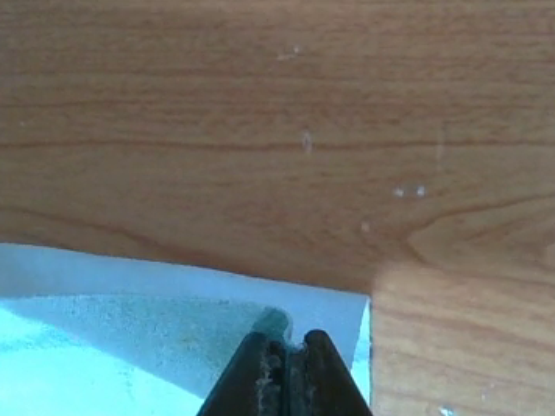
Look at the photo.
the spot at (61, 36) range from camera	5.3 inches
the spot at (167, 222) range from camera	5.4 inches
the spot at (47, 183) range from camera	5.6 inches
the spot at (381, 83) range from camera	4.8 inches
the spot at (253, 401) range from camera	2.8 inches
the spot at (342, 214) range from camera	5.1 inches
